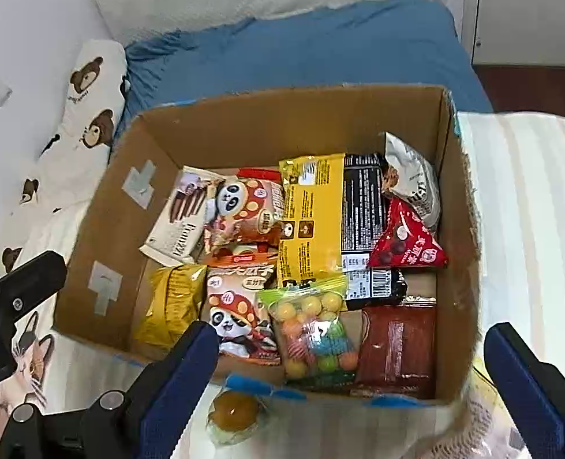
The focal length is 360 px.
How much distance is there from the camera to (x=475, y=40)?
141.0 cm

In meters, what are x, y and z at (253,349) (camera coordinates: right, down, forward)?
(-0.027, 0.099, 0.287)

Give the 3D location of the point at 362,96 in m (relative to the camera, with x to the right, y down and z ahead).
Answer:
(0.066, -0.115, 0.286)

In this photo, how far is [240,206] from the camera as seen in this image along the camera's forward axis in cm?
31.9

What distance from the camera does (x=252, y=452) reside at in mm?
267

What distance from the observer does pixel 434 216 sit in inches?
10.96

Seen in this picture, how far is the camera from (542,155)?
0.967 feet

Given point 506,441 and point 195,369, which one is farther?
point 506,441

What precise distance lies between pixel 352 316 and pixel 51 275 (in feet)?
0.775

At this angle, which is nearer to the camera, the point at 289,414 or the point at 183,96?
the point at 289,414

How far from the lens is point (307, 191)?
1.053ft

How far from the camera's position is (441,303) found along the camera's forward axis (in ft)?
0.853

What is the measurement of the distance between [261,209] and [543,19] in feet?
6.145

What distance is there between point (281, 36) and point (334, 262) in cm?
118.2

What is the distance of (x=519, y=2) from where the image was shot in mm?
1158

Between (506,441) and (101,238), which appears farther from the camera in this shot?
(101,238)

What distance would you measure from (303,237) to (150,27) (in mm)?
1579

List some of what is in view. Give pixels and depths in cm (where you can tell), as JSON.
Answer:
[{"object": "long yellow-and-black pack", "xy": [313, 217], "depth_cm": 30.8}, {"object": "clear packet", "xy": [468, 448]}, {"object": "small jelly cup", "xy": [236, 413], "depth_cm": 27.4}, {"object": "striped blanket", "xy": [555, 240], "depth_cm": 25.3}, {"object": "open cardboard box", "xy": [105, 240], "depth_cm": 33.6}]
